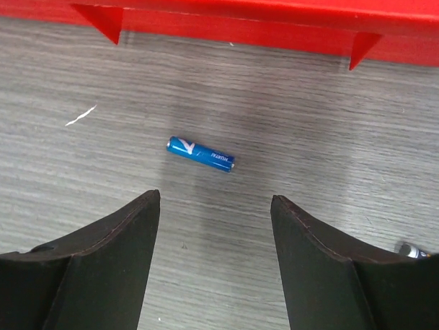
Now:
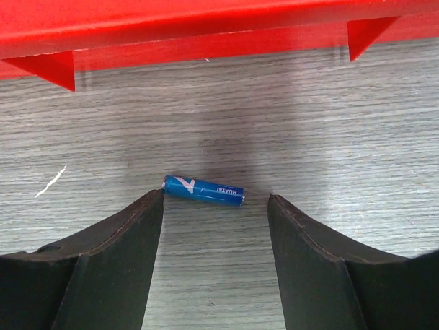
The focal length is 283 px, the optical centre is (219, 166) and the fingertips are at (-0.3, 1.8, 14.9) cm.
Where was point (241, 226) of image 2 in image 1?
[225, 189]
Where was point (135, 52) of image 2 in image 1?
[172, 23]
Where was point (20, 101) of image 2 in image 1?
[72, 45]
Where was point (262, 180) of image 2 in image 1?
[252, 155]
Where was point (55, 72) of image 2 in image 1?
[106, 26]
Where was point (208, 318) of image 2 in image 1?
[179, 258]
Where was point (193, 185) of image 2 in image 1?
[193, 148]
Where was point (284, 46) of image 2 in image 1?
[298, 46]
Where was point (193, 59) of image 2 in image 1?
[220, 40]
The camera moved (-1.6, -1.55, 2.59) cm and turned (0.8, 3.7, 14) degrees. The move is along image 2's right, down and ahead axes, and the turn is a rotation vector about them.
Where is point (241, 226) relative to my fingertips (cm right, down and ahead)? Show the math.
In image 1: (225, 189)
Lens distortion: small
With the camera's turn undone = (225, 189) rotated by (-0.8, -3.7, -14) degrees = (213, 193)
Parallax in y = 193 − 226 = -33 px
Pixels from centre = 193 − 166 = 27 px
Depth = (focal length × move down − pixels from centre × move ahead) / parallax = (283 × (-1.55) − 27 × 2.59) / (-33) = (-438.65 − 69.93) / (-33) = -508.58 / (-33) = 15.4 cm
Right of the camera = (x − centre x) × depth / focal length = (241 − 219) × 15.4 / 283 = 1.2 cm
Down from the camera = (y − centre y) × depth / focal length = (226 − 166) × 15.4 / 283 = 3.3 cm
From the fingertips = (right, down, depth) − fingertips = (1.2, 3.3, 15.4) − (-0.3, 1.8, 14.9) = (1.5, 1.5, 0.5) cm
Between the fingers? maybe
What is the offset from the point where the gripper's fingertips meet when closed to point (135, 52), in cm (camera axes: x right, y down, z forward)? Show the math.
In image 1: (172, 23)
Lens distortion: small
With the camera's turn undone = (172, 23) rotated by (-0.8, -3.7, -14) degrees = (120, 44)
Parallax in x = 120 − 135 = -15 px
Pixels from centre = 120 − 219 = -99 px
Depth = (focal length × move right − pixels from centre × move ahead) / parallax = (283 × (-1.6) − (-99) × 2.59) / (-15) = (-452.8 − (-256.41)) / (-15) = -196.39 / (-15) = 13.1 cm
Right of the camera = (x − centre x) × depth / focal length = (135 − 219) × 13.1 / 283 = -3.9 cm
Down from the camera = (y − centre y) × depth / focal length = (52 − 166) × 13.1 / 283 = -5.3 cm
From the fingertips = (right, down, depth) − fingertips = (-3.9, -5.3, 13.1) − (-0.3, 1.8, 14.9) = (-3.6, -7.1, -1.8) cm
Between the fingers? no
